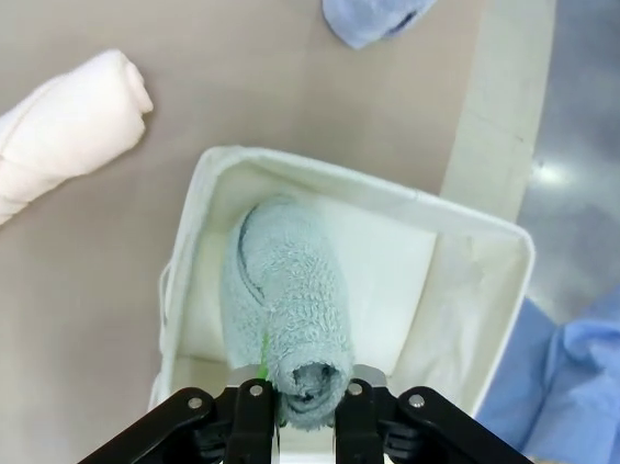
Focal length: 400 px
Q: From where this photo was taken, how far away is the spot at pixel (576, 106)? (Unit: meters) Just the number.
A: 1.601
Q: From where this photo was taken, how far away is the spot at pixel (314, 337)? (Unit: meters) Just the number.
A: 0.117
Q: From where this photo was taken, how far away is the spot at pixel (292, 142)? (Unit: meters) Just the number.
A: 0.372
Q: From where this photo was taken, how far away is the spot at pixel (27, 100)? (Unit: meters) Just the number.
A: 0.245
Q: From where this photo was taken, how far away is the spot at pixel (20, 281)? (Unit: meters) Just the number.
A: 0.318
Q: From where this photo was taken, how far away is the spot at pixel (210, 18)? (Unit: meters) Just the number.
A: 0.326
